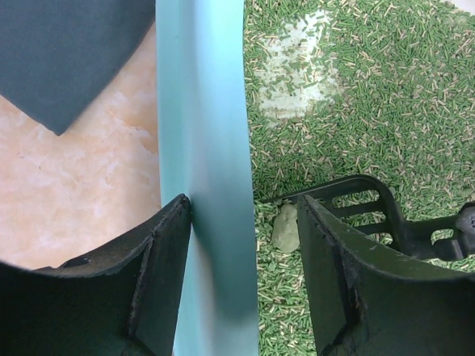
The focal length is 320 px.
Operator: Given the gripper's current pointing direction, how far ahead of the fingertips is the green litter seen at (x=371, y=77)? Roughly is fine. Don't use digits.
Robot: fifteen centimetres
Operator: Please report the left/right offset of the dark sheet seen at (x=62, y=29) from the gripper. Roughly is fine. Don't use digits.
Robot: left: fourteen centimetres
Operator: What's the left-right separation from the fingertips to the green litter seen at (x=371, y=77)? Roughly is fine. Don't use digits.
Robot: right: eleven centimetres
